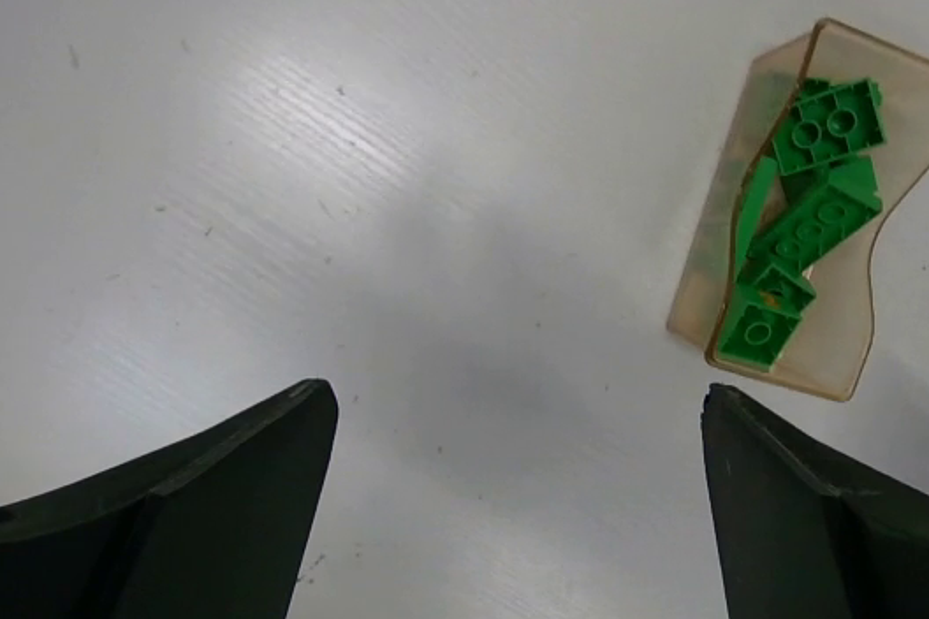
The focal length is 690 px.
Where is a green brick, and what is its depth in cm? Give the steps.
Position in the image: (834, 123)
Edge pixels: (817, 91), (837, 159)
Size in pixels = sqrt((837 - 817)^2 + (159 - 91)^2) = 71 px
True size: about 3.4 cm
Depth = focal length * true size / size in pixels = 690 * 3.4 / 71 = 33.0 cm
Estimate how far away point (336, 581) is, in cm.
37.1
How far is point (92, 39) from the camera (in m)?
0.308
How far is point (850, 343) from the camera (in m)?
0.396
